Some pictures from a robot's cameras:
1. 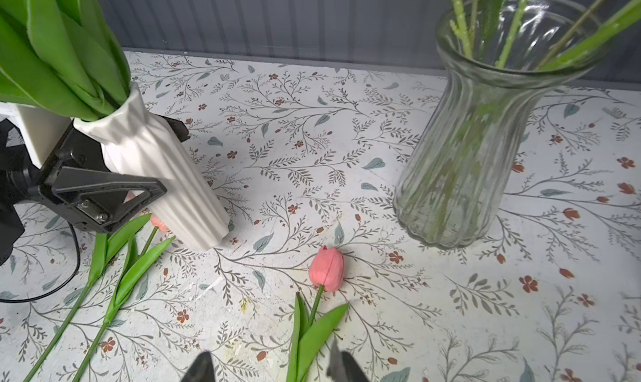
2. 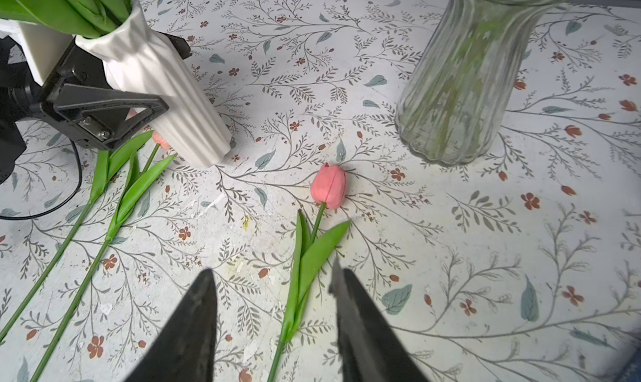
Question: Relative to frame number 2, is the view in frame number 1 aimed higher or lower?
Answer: higher

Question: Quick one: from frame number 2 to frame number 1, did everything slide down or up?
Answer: down

